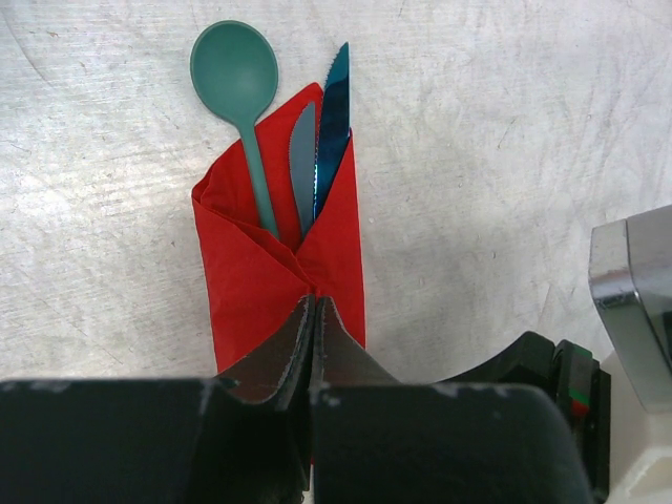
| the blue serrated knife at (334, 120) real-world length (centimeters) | 8.3 |
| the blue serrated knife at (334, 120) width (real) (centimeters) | 1.6 |
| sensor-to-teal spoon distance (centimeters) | 20.1 |
